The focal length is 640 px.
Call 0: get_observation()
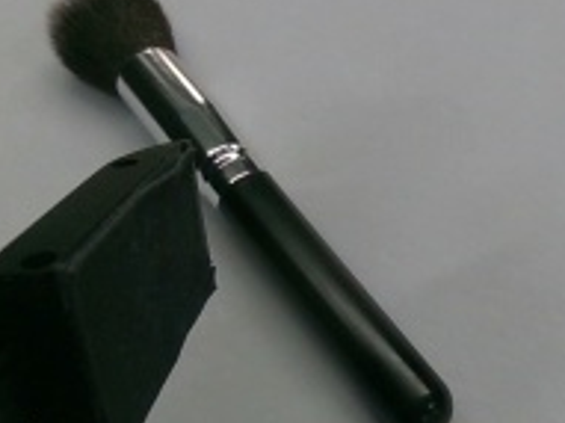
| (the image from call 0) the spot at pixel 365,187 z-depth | 18.5 cm. |
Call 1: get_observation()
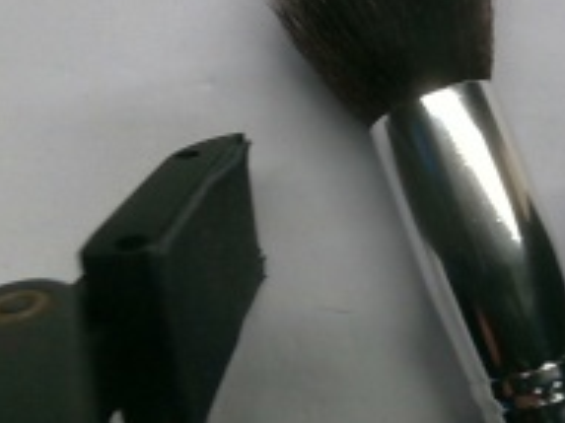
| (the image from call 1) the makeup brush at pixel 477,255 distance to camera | 8.3 cm. |
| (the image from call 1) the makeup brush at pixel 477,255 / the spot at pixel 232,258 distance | 3.2 cm. |
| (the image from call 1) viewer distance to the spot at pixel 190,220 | 7.1 cm. |
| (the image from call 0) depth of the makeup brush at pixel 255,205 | 16.6 cm. |
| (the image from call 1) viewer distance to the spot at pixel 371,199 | 10.4 cm. |
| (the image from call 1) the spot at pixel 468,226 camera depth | 8.4 cm. |
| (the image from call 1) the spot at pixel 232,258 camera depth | 8.2 cm. |
